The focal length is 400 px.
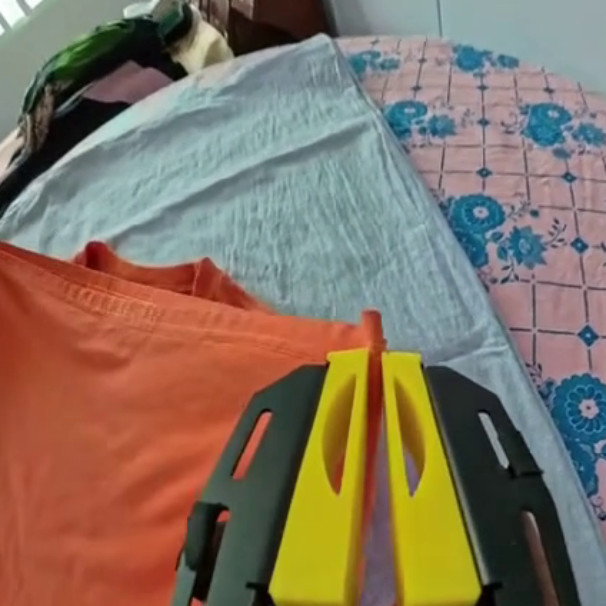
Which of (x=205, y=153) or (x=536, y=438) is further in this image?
(x=205, y=153)

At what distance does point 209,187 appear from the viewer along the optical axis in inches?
15.68

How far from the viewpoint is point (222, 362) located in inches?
10.71

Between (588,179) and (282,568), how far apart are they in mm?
352

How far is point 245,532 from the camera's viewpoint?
65mm

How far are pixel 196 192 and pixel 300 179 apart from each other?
11.3 cm

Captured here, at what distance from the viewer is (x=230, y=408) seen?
0.254m

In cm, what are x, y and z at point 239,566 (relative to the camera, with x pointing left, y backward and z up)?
(1.3, -5.9, -4.4)

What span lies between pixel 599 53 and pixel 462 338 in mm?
363

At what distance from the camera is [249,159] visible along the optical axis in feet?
1.323

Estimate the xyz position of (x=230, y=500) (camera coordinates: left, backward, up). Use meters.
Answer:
(0.015, -0.072, -0.038)

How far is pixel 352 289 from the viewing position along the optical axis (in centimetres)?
27.9

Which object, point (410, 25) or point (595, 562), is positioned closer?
point (595, 562)

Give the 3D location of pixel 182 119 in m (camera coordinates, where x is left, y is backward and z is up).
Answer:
(0.162, -0.497, 0.240)

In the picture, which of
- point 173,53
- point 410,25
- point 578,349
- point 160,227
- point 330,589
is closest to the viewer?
point 330,589

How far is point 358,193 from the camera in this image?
328 mm

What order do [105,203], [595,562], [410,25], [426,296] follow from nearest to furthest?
[595,562] < [426,296] < [105,203] < [410,25]

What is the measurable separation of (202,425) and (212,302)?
0.298 ft

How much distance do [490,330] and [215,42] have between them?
1305mm

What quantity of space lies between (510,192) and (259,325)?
0.219 metres

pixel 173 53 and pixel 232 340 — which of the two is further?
pixel 173 53

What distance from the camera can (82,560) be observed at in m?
0.230

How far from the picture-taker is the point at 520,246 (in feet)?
0.840
